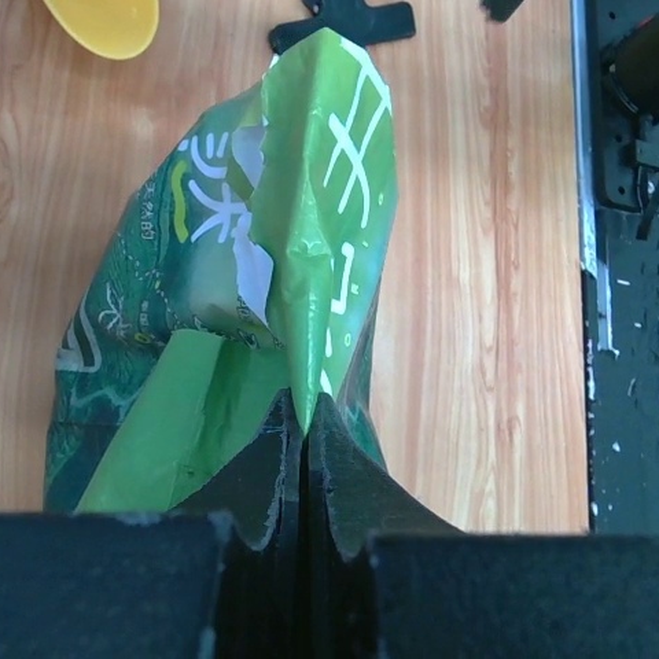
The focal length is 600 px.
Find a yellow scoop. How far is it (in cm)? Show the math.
Location: (116, 41)
Endpoints: (66, 30), (155, 30)
Size in the image = 155 − 66 = 89 px
True size ≈ 4.0 cm
Depth = focal length × true size ÷ size in the image = 600 × 4.0 ÷ 89 = 27.0 cm
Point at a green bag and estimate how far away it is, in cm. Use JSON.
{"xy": [224, 316], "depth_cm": 15.1}
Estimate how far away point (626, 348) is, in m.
0.404
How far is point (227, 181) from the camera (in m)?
0.152
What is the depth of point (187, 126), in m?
0.329
